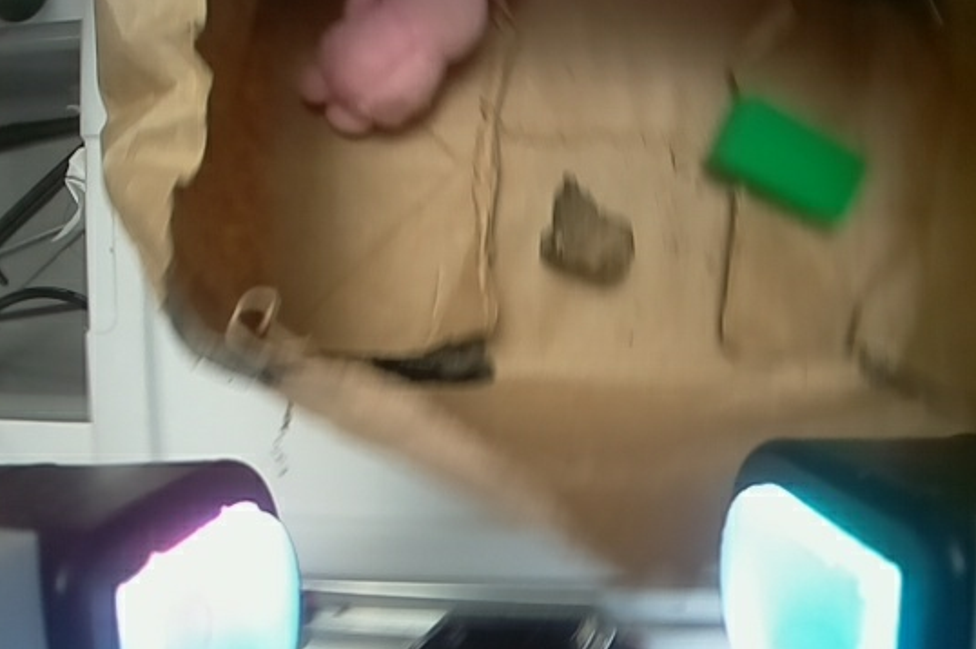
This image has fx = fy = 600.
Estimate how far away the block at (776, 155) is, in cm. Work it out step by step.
Physical size ≈ 6.8 cm
Edge pixels: (718, 127), (855, 195)
Size in the image = sqrt((855 - 718)^2 + (195 - 127)^2) = 153 px
Depth = focal length * physical size / size in the image = 600 * 6.8 / 153 = 26.7 cm
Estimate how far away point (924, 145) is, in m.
0.256
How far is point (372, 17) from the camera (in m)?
0.228
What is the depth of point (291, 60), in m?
0.267
